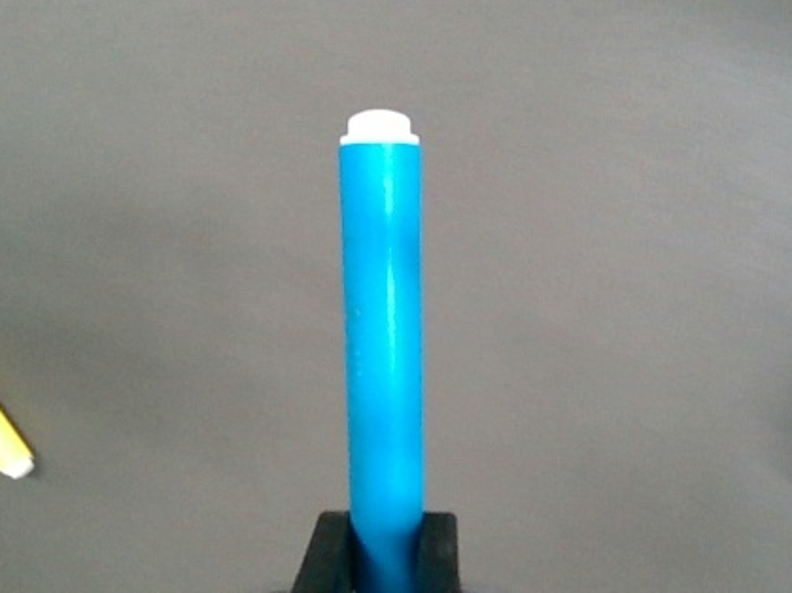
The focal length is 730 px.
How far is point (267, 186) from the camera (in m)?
0.351
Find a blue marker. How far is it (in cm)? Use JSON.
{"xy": [378, 155], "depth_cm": 12.8}
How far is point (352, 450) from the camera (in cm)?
14.3
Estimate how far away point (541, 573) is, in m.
0.400
